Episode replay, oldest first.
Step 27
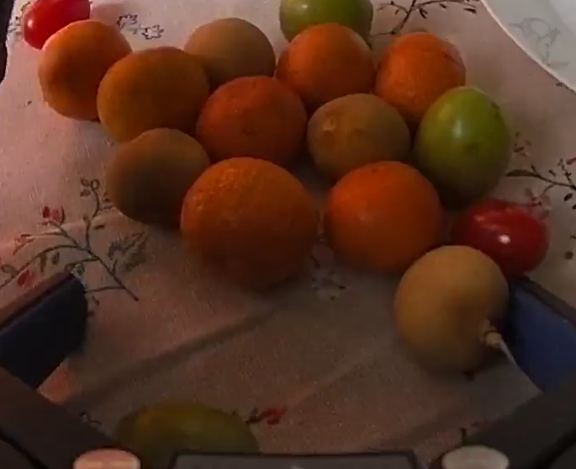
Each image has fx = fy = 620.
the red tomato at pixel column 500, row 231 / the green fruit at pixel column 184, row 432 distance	3.5 inches
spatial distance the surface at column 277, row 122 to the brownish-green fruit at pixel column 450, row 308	2.8 inches
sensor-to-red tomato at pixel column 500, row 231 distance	5.9 inches
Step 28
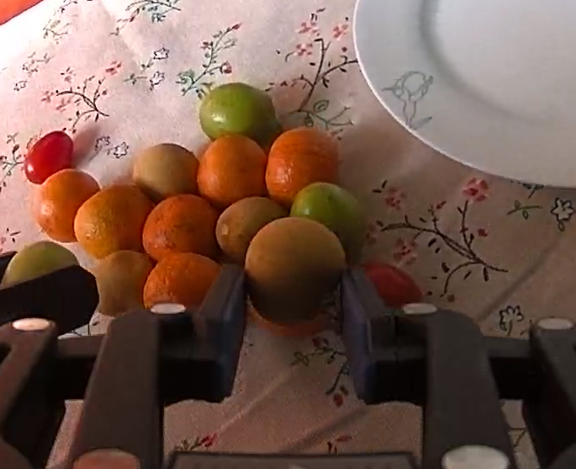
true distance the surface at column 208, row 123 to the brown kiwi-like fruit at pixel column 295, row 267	5.5 inches
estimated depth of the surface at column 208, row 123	10.5 inches
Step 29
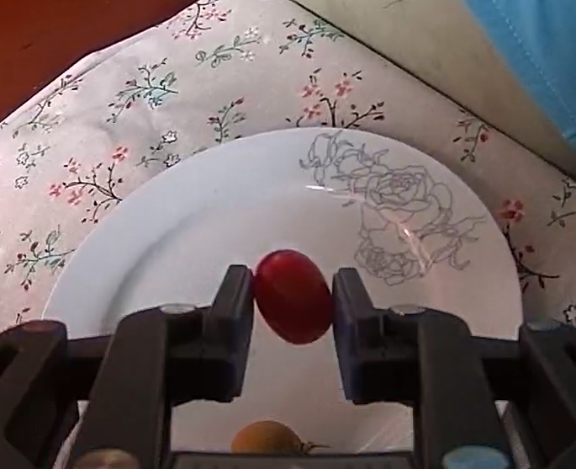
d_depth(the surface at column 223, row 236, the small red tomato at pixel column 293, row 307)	5.8 inches
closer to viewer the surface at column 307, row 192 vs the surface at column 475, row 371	the surface at column 475, row 371
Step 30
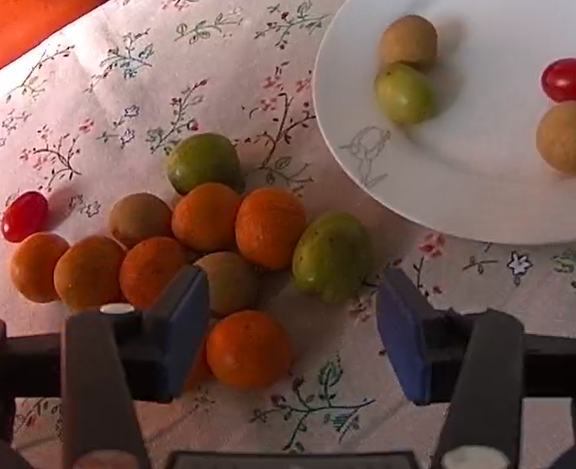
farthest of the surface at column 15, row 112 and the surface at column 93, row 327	the surface at column 15, row 112
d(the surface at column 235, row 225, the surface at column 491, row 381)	7.2 inches
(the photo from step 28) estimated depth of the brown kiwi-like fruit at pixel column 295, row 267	5.6 inches
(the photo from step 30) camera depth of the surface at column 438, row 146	9.9 inches
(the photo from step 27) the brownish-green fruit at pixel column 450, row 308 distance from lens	5.1 inches
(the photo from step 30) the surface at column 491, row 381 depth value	3.0 inches
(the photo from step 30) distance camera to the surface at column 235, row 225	9.9 inches
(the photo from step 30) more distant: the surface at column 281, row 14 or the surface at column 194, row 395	the surface at column 281, row 14
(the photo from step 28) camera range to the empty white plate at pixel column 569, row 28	9.8 inches
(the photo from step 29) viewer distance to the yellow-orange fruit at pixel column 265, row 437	7.9 inches
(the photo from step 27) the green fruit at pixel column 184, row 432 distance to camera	4.7 inches
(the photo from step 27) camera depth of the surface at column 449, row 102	6.3 inches
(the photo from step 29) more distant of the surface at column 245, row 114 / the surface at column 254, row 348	the surface at column 245, row 114
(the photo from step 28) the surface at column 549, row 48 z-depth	9.7 inches
